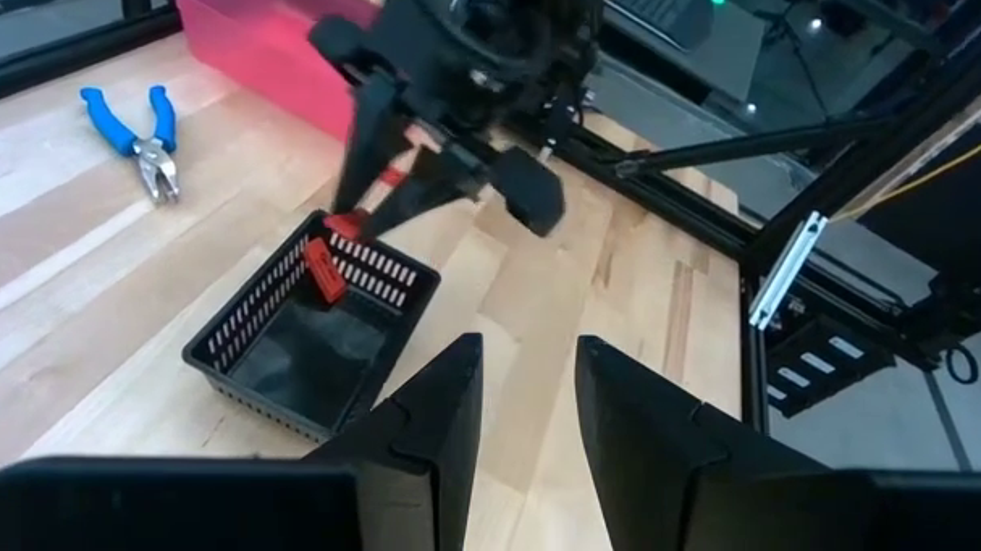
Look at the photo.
Question: which way from the black basket at (296, 354) is the gripper in the image, left or right?
Answer: right

Question: Is the pliers at (147, 149) located left of the jaws in this frame?
Answer: yes

Question: Which way does the pliers at (147, 149) have to go in the picture to reach the black basket at (296, 354)? Up or down?
Answer: down

